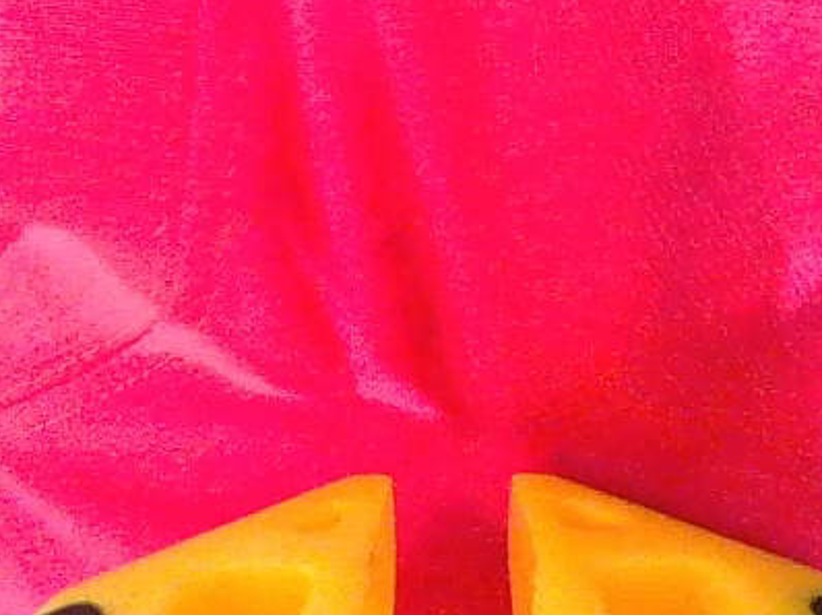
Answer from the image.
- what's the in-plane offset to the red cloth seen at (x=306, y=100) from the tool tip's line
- Left by 0.018 meters, up by 0.041 meters
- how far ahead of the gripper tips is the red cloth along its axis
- About 0.028 meters
